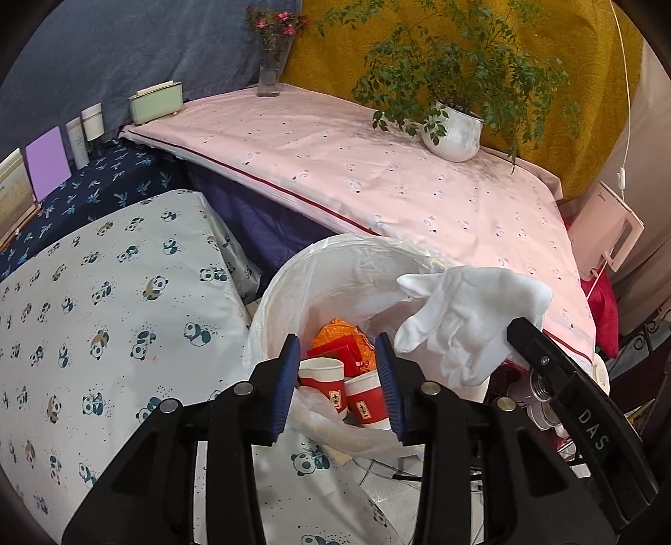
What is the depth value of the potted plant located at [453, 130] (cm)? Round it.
around 50 cm
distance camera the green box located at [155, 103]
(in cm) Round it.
around 54 cm
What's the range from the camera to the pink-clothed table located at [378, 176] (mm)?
around 431 mm
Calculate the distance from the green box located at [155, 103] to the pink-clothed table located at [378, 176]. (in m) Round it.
around 0.77 m
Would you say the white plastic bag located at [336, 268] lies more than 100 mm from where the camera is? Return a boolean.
true
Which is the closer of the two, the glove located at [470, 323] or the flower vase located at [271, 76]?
the glove
